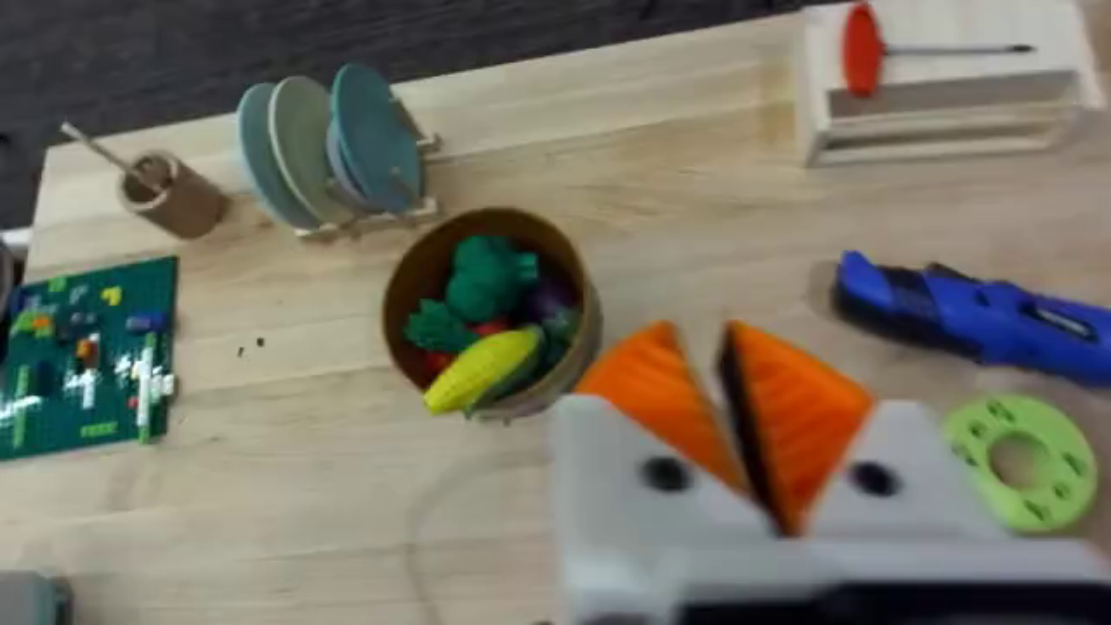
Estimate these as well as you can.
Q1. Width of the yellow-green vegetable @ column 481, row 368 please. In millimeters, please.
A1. It measures about 30mm.

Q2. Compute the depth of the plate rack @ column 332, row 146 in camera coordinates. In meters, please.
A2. Around 0.473m.

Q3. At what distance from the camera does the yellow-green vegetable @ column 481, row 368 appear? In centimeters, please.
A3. Close to 37.8cm.

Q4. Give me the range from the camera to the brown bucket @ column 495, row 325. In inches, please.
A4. 17.1in or so.

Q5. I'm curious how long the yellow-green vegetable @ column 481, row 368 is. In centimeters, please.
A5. That's around 8.7cm.

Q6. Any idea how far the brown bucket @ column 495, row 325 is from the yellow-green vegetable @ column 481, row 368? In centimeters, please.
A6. Best guess: 6.2cm.

